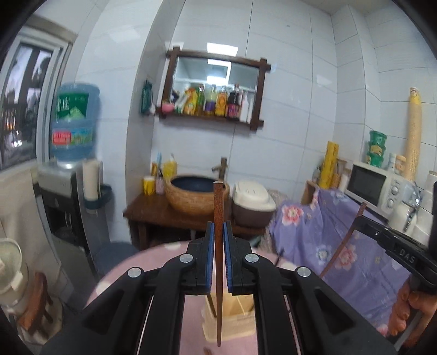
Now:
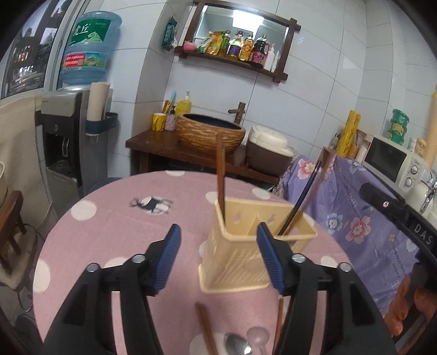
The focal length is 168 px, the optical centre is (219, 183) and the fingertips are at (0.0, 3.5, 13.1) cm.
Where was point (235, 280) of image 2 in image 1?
[230, 330]
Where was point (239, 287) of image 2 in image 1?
[234, 335]
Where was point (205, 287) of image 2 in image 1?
[209, 337]
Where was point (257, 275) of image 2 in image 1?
[245, 325]
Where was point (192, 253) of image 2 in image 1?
[196, 316]
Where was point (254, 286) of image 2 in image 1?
[244, 333]
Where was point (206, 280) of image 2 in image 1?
[209, 332]
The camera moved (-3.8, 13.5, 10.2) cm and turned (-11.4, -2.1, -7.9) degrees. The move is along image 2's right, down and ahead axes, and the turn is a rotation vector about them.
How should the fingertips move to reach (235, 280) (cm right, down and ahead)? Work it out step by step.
Match in image 1: (230, 330)
Lens distortion: too large to triangulate
Depth ≈ 23.2 cm
Right of the camera ≈ 2.6 cm
Down from the camera ≈ 15.3 cm
From the fingertips = (right, down, depth) - fingertips = (2.6, 15.3, 23.2) - (0.0, 3.5, 13.1) = (2.6, 11.8, 10.1) cm
Is that point where the fingertips would close? no
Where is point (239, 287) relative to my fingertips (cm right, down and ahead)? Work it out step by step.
Match in image 1: (234, 335)
Lens distortion: too large to triangulate
Depth ≈ 25.5 cm
Right of the camera ≈ 3.7 cm
Down from the camera ≈ 18.6 cm
From the fingertips = (right, down, depth) - fingertips = (3.7, 18.6, 25.5) - (0.0, 3.5, 13.1) = (3.7, 15.1, 12.4) cm
Is that point where the fingertips would close? no
